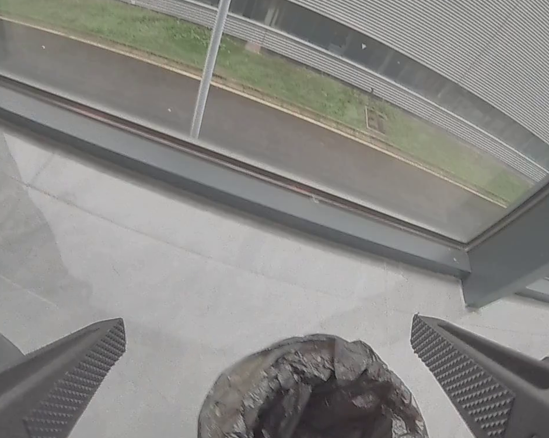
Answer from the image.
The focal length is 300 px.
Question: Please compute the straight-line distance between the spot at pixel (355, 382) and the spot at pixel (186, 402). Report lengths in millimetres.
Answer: 276 mm

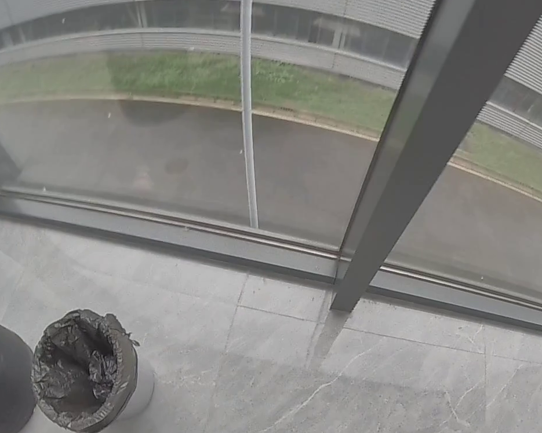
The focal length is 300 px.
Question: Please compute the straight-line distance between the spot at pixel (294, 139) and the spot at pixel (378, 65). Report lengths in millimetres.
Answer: 227 mm

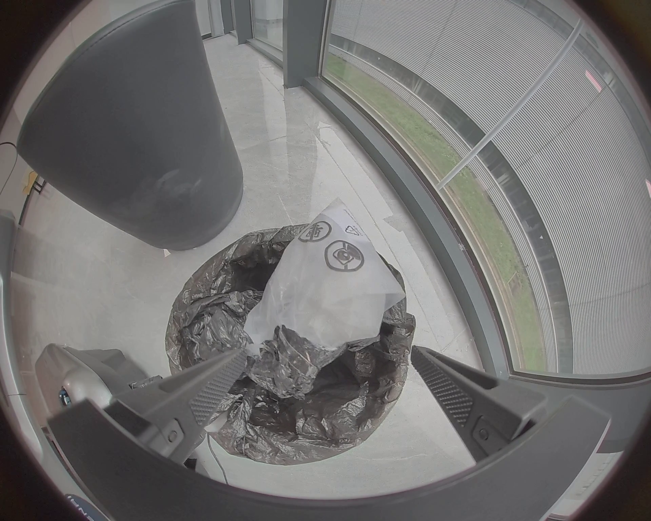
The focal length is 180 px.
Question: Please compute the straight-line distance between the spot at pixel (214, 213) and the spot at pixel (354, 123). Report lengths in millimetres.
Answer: 517 mm

